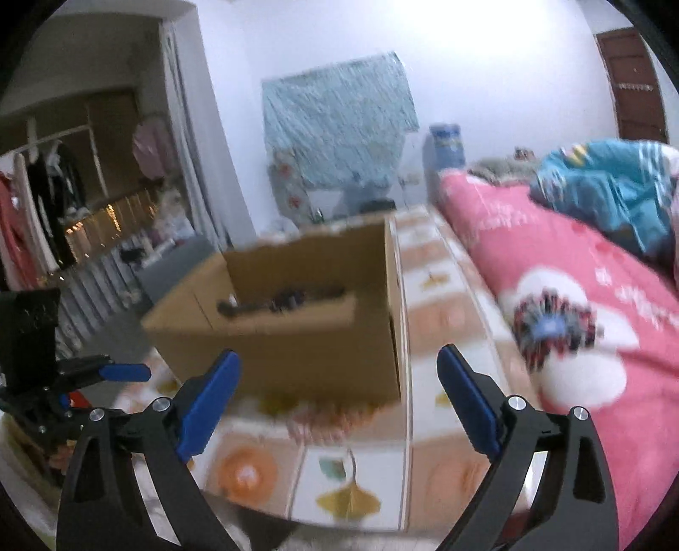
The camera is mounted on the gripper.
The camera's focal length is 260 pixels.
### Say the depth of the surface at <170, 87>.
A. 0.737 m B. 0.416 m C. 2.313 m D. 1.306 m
D. 1.306 m

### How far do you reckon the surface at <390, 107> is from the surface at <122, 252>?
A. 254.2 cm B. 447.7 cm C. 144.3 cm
A. 254.2 cm

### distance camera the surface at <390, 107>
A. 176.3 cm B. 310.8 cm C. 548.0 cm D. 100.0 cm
A. 176.3 cm

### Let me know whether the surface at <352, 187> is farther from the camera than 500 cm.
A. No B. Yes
A. No

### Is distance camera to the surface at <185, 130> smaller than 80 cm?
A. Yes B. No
B. No

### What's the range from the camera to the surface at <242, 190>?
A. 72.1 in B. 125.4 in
A. 72.1 in

